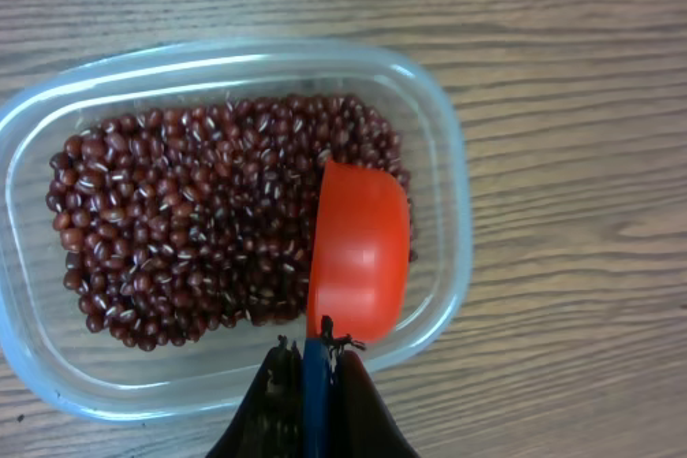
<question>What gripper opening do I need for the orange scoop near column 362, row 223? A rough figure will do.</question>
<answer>It's about 3 centimetres across.</answer>
